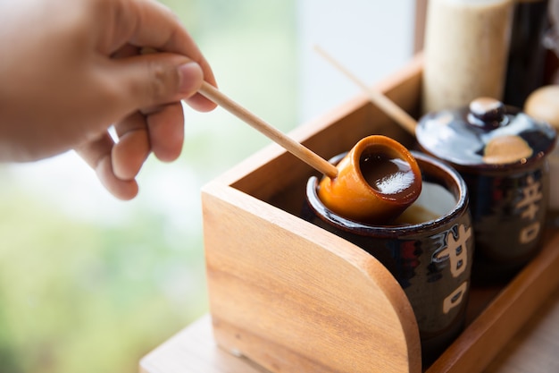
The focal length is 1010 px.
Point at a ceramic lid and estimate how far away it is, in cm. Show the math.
Position in the image: (485, 135)
Endpoints: (415, 131), (554, 139)
Size in the image = sqrt((554 - 415)**2 + (139 - 131)**2) = 139 px
Real size ~ 7.8 cm
Distance = focal length * real size / size in the image = 1010 * 7.8 / 139 = 56.7 cm
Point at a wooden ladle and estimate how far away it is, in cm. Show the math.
Position in the image: (347, 173)
Endpoints: (199, 91), (413, 200)
Size in the image = sqrt((413 - 199)**2 + (200 - 91)**2) = 240 px
Real size ~ 11.9 cm
Distance = focal length * real size / size in the image = 1010 * 11.9 / 240 = 50.1 cm
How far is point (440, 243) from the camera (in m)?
0.490
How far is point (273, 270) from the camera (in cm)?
50.2
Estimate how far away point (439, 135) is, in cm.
56.8
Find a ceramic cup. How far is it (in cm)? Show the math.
Position in the image: (418, 249)
Endpoints: (343, 156), (463, 327)
Size in the image = sqrt((463 - 343)**2 + (327 - 156)**2) = 209 px
Real size ~ 10.4 cm
Distance = focal length * real size / size in the image = 1010 * 10.4 / 209 = 50.3 cm
